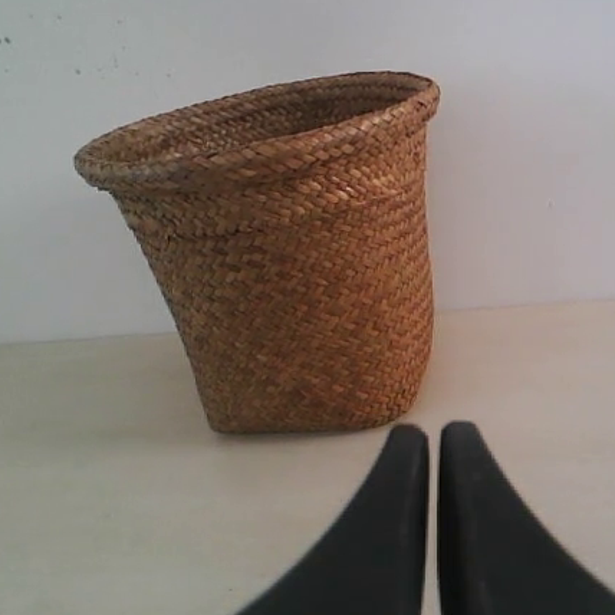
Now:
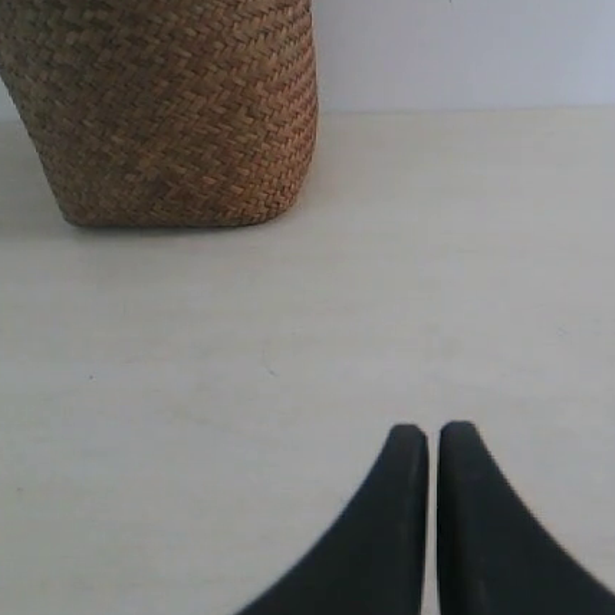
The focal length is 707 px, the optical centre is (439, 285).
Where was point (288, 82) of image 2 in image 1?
[408, 296]
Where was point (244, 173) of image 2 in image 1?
[369, 380]
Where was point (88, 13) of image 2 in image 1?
[245, 257]
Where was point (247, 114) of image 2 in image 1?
[373, 327]
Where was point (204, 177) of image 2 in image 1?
[334, 385]
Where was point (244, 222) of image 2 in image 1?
[368, 424]
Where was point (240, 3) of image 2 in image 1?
[369, 237]
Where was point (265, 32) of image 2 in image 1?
[389, 257]
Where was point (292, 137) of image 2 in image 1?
[412, 343]
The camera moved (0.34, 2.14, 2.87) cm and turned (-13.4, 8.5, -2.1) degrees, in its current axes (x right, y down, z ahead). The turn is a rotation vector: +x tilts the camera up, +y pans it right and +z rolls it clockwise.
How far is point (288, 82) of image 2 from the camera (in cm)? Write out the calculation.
Same point in image 1: (408, 296)
Lens distortion: small
Corrected for the turn = (408, 296) rotated by (13.4, -8.5, 2.1) degrees = (302, 123)
Disparity in y = 123 - 82 = 41 px
Pixels from centre = 123 - 285 = -162 px
Depth = (focal length × move down - pixels from centre × move ahead) / disparity = (707 × 2.14 - (-162) × 2.87) / 41 = (1512.98 - (-464.94)) / 41 = 1977.92 / 41 = 48.2 cm
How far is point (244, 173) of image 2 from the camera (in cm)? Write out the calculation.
Same point in image 1: (369, 380)
Lens distortion: small
Corrected for the turn = (369, 380) rotated by (13.4, -8.5, 2.1) degrees = (260, 209)
Disparity in y = 209 - 173 = 36 px
Pixels from centre = 209 - 285 = -76 px
Depth = (focal length × move down - pixels from centre × move ahead) / disparity = (707 × 2.14 - (-76) × 2.87) / 36 = (1512.98 - (-218.12)) / 36 = 1731.1 / 36 = 48.1 cm
